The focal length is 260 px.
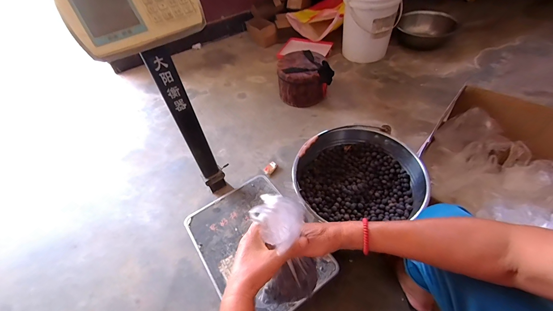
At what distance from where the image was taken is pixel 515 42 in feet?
5.01

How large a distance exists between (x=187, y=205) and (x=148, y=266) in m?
0.23

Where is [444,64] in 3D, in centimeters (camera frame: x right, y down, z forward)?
(94.3, -51.1, 143.2)

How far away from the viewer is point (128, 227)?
948 millimetres

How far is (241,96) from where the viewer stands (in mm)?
1400

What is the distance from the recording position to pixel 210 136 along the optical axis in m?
1.20

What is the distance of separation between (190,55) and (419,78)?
1444 millimetres

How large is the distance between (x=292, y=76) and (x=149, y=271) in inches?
38.03

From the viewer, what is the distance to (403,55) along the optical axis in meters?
1.52

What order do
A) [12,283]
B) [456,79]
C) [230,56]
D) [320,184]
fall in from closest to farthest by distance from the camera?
[320,184], [12,283], [456,79], [230,56]

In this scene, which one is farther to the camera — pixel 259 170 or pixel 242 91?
pixel 242 91

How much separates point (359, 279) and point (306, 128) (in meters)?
0.68

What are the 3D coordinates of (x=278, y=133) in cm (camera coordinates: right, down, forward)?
(1.0, -10.5, 120.6)

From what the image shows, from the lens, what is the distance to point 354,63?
1575 millimetres

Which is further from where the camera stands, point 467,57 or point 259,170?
point 467,57

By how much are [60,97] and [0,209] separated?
0.77 m

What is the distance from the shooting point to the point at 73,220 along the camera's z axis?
0.99 metres

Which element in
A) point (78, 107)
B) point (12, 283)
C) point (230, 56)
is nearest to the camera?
point (12, 283)

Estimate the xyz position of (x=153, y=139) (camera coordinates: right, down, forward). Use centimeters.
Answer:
(-60.2, -7.8, 124.6)

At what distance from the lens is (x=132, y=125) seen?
136.0 cm

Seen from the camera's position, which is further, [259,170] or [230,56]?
[230,56]

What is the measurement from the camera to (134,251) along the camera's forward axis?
88.0 centimetres

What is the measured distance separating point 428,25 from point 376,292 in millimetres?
1665
